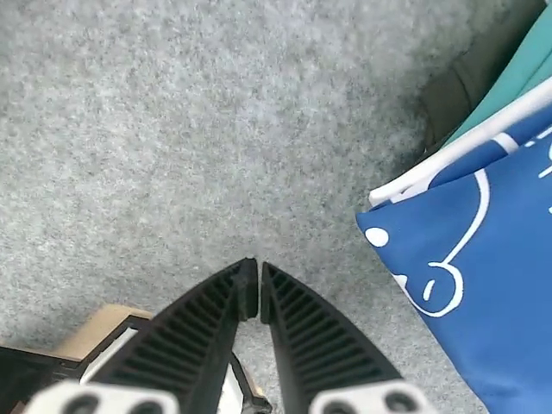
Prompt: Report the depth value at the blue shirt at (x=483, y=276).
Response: Approx. 172 mm

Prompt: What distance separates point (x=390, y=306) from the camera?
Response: Approx. 252 mm

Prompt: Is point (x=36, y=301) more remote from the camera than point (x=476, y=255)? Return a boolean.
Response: True

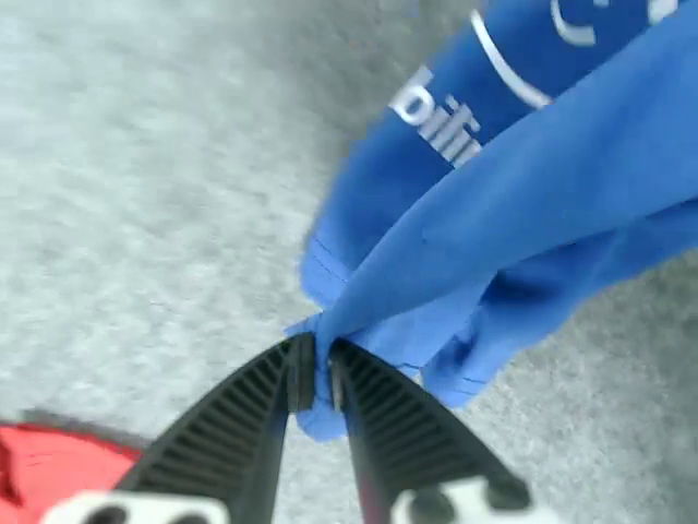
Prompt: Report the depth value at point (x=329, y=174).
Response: Approx. 210 mm

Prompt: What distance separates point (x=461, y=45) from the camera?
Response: Approx. 187 mm

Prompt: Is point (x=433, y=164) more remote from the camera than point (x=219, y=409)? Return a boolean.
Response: True

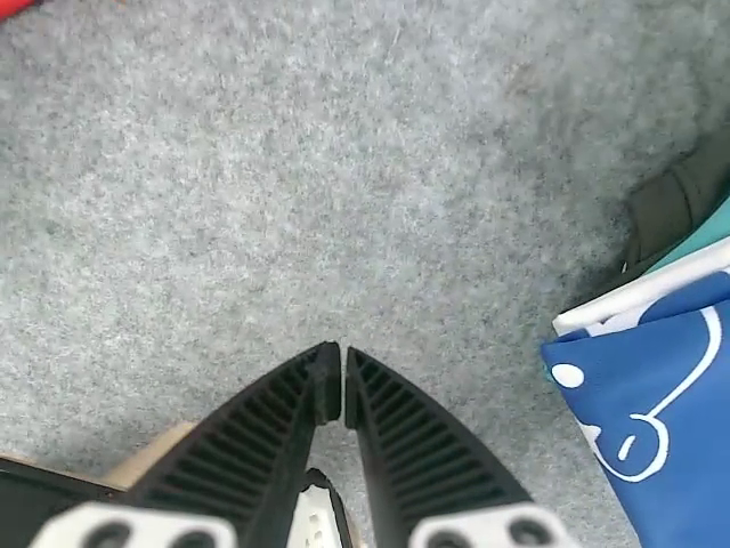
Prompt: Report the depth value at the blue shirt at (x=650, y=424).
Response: Approx. 184 mm

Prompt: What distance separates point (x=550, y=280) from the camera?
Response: Approx. 226 mm

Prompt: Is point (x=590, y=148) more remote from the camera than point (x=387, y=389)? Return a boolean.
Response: True

